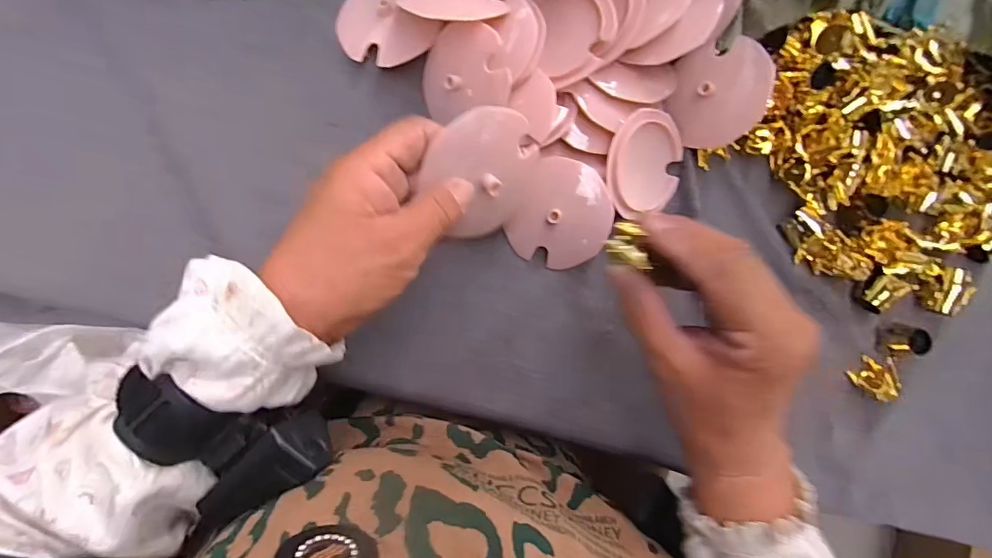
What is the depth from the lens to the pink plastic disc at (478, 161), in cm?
25.9
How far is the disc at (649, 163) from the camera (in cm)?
34.3
